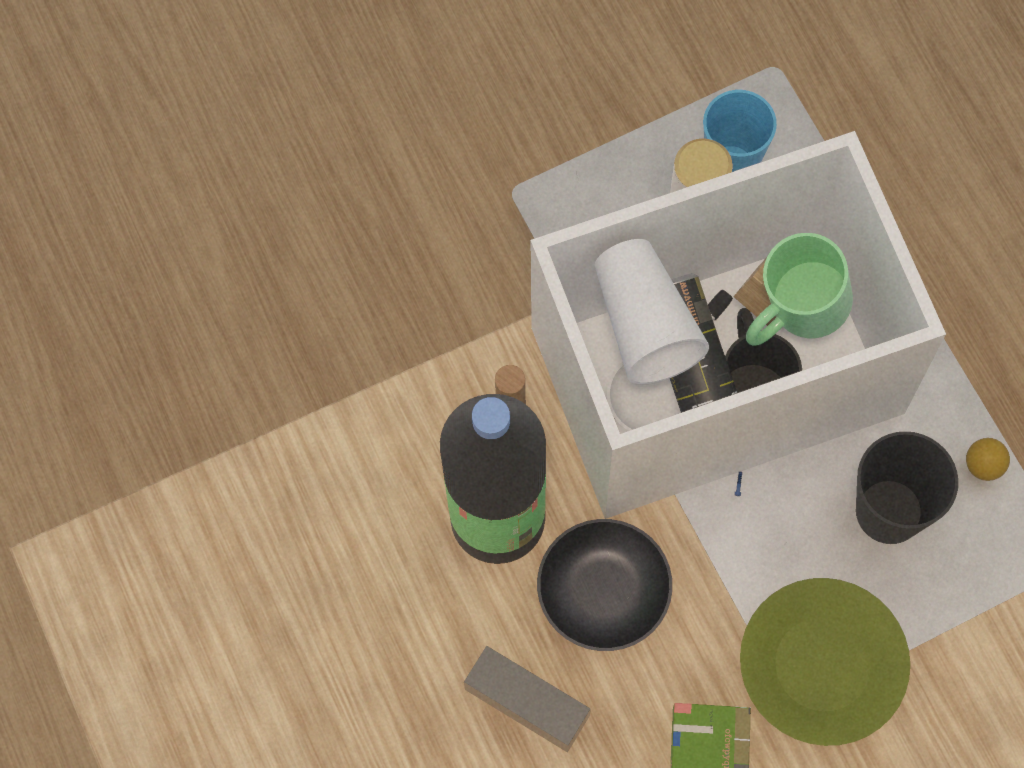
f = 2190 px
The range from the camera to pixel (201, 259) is 10.0 feet.
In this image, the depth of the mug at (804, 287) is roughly 6.4 feet.
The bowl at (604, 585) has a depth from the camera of 6.6 feet.
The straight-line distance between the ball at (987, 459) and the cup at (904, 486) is 0.3 feet.
